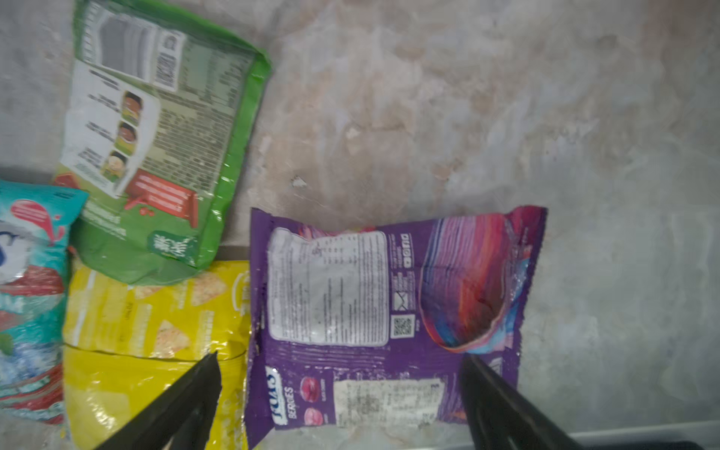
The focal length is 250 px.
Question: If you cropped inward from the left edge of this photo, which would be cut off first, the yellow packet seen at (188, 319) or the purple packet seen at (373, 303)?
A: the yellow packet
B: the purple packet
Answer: A

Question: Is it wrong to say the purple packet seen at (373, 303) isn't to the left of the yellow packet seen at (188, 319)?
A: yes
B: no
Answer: B

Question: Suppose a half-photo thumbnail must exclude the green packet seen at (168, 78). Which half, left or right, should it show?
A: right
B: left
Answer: A

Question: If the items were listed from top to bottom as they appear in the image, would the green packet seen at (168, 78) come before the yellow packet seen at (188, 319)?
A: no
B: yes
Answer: B

